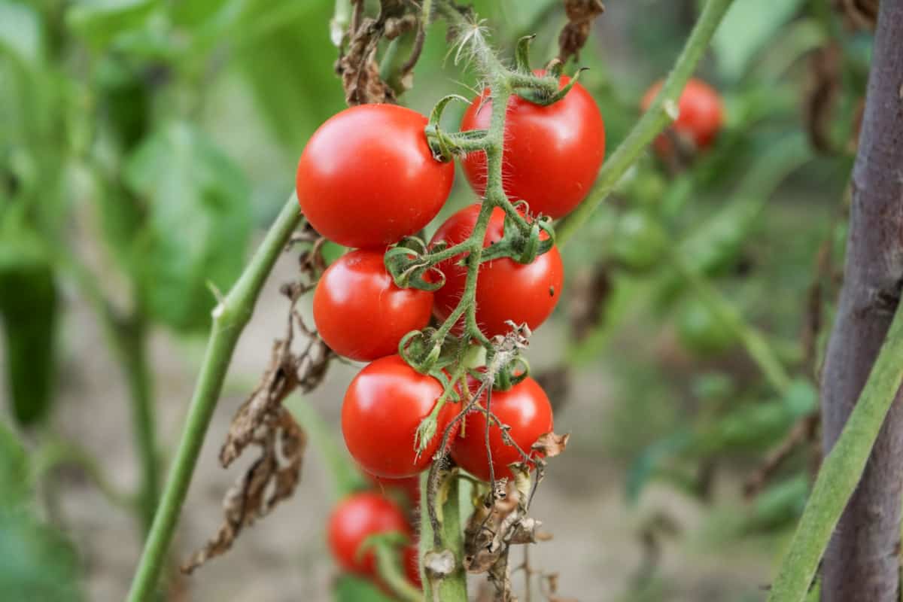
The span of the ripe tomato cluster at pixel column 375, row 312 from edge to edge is 2.3 inches.
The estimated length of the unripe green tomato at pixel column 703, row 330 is 1.2 inches.
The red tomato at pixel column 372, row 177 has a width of 1.2 inches.
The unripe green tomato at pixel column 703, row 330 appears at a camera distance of 24.4 inches.
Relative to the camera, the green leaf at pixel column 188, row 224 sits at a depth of 18.5 inches.
